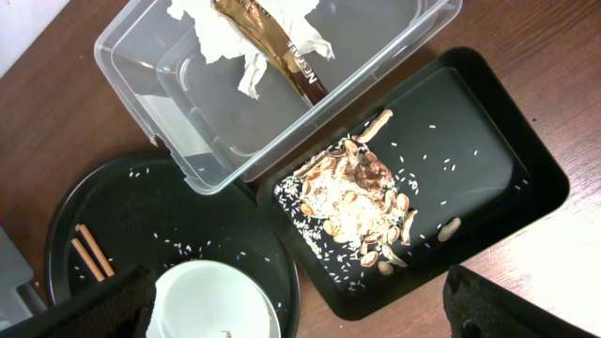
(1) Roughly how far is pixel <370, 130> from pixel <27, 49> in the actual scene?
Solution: 48.2 cm
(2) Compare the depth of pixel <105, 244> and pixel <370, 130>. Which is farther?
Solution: pixel <105, 244>
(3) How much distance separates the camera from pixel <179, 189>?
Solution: 39.5 cm
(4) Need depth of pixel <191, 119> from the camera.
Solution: 37.0 cm
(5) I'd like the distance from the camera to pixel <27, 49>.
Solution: 42.2 cm
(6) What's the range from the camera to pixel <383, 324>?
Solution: 36.8 cm
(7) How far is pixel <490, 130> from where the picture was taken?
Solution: 32.5 cm
